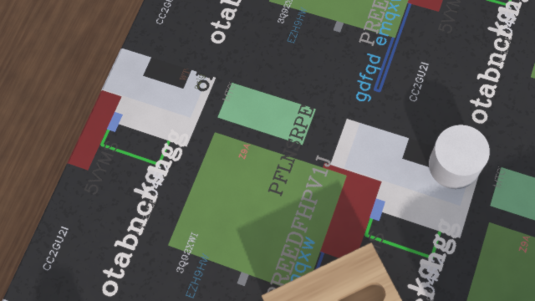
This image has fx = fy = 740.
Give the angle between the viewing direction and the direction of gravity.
Roughly 19 deg.
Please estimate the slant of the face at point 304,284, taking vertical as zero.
Roughly 90 deg.
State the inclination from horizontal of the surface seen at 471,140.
Roughly 0 deg.
